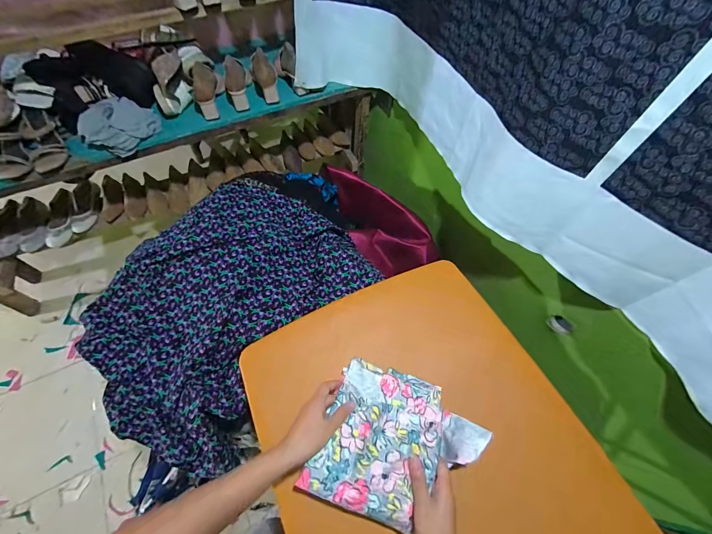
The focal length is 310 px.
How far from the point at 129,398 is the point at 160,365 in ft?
0.260

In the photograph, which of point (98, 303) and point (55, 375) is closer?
point (98, 303)

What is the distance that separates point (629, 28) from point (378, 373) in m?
0.617

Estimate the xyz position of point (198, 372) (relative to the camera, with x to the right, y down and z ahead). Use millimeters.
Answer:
(-306, 205, 600)

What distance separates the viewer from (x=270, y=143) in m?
1.762

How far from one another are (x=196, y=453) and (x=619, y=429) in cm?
110.2

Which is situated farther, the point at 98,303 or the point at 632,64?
the point at 98,303

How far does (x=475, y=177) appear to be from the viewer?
32.30 inches

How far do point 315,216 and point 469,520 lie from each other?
0.770 meters

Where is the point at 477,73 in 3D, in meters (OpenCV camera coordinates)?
(0.287, -0.458, 0.729)

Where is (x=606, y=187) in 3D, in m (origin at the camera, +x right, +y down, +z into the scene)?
(0.470, -0.148, 0.577)

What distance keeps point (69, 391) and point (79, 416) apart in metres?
0.126

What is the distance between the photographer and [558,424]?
0.583 metres

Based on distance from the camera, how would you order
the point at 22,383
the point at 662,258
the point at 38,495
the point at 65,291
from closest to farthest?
1. the point at 662,258
2. the point at 38,495
3. the point at 22,383
4. the point at 65,291

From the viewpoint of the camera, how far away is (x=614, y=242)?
637mm

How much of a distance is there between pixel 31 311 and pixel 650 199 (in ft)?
6.919

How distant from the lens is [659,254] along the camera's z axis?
1.911 ft

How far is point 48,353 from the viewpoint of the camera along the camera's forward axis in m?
1.262

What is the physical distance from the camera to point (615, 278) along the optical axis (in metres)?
0.680

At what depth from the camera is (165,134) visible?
99.7cm

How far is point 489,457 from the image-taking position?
2.144 feet

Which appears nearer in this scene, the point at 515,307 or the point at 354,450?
the point at 354,450

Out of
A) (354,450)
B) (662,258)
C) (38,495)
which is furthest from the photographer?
(38,495)
